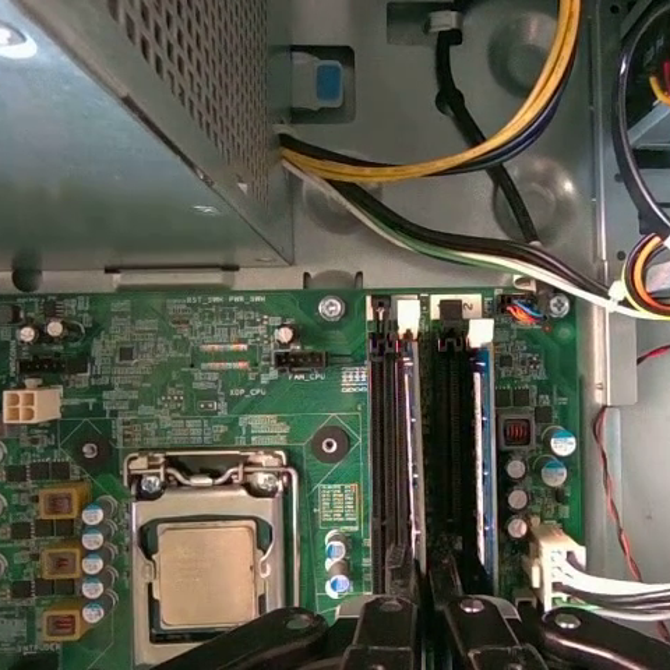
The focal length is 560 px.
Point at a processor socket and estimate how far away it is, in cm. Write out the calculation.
Location: (207, 566)
Endpoints: (206, 522), (206, 631)
Apparent size = 631 − 522 = 109 px
Actual size ≈ 3.4 cm
Depth = focal length × actual size / apparent size = 560 × 3.4 / 109 = 17.5 cm
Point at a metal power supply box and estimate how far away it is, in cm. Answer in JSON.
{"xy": [103, 126], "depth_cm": 6.7}
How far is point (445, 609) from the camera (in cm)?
10.7
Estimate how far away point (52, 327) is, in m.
0.162
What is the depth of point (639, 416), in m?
0.194
